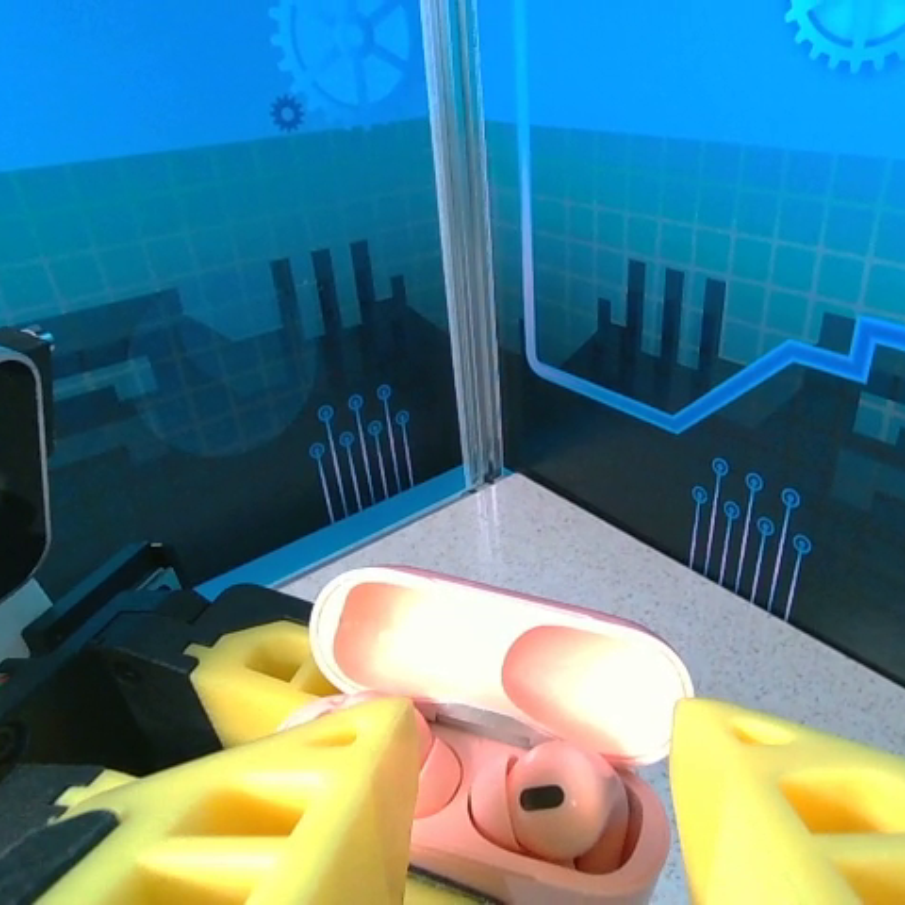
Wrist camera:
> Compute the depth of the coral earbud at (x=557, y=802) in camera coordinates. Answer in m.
0.102m
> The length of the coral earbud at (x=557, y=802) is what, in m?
0.023m
